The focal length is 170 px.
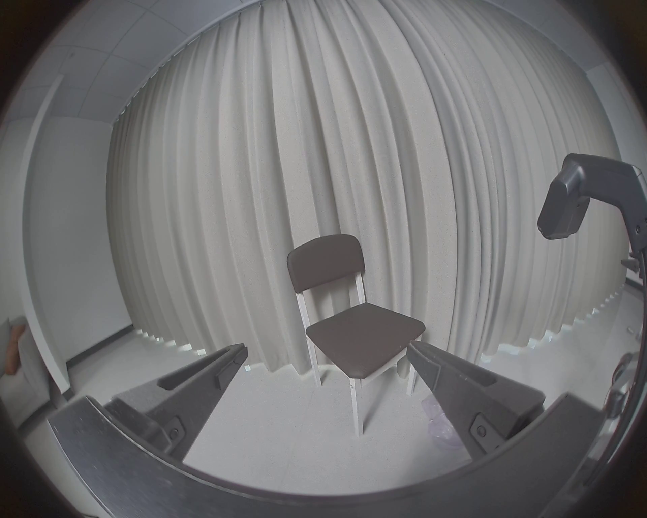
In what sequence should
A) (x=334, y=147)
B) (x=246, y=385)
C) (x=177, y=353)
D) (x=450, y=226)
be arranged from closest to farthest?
(x=450, y=226) → (x=334, y=147) → (x=246, y=385) → (x=177, y=353)

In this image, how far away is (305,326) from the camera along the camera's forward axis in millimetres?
772

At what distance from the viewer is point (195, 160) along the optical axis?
2.692ft

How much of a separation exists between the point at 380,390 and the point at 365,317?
1.470ft

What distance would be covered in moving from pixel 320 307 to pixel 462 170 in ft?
3.115

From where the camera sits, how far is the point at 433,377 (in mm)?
61

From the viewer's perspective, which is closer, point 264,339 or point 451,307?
point 451,307

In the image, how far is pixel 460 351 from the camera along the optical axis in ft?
2.368

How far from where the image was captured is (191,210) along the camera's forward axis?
887mm

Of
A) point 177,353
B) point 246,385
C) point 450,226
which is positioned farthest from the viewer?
point 177,353

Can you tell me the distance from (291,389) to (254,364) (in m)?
0.373

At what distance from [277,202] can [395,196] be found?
53.3 centimetres

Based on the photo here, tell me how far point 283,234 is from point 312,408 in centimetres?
89.0

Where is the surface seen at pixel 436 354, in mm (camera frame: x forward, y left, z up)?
(65, -52, -44)

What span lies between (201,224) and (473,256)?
1431 mm

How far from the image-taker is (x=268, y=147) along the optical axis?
2.438 ft

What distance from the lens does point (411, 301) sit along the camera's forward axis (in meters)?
0.701

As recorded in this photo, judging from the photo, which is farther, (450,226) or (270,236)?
(270,236)

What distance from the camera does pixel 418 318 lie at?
2.505 ft

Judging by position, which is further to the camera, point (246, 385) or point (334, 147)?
point (246, 385)

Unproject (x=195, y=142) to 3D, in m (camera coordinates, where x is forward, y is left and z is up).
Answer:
(0.792, 0.778, 0.717)

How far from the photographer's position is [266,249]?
0.833 m

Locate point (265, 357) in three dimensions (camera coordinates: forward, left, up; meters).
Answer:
(0.984, 0.364, -0.622)
